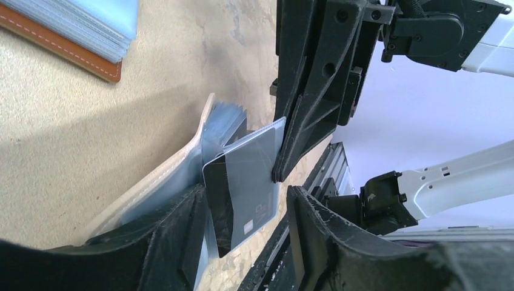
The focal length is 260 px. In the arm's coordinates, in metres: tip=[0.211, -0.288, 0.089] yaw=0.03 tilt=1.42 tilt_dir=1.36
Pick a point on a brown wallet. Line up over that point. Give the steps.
Brown wallet: pixel (25, 27)
Going straight down, the gripper lands at: (233, 192)
Gap right in the image ≈ -0.103 m
Gap up in the image ≈ 0.068 m
Image right, in the arm's axes = (cos(yaw), sin(yaw)) = (cos(0.03), sin(0.03)) = (1.000, 0.030)
Image up, in the arm's axes = (-sin(yaw), cos(yaw)) = (-0.030, 1.000)
Move = gap right × image right + gap up × image up = -0.103 × (1.000, 0.030) + 0.068 × (-0.030, 1.000) = (-0.105, 0.065) m
Target = tip + move = (0.211, -0.288) + (-0.105, 0.065) = (0.106, -0.223) m
Distance to move = √((-0.105)² + 0.065²) = 0.123 m
Lined up before the move (within 0.02 m)? 0.123 ≥ 0.02, so no
